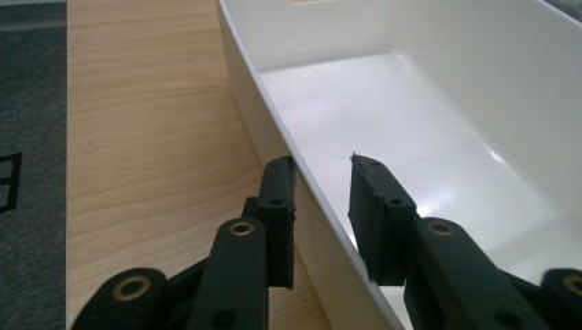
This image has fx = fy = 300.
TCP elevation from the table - 8cm
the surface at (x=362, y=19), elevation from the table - 4cm
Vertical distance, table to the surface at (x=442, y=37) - 5cm
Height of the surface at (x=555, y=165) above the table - 3cm
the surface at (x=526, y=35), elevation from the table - 8cm
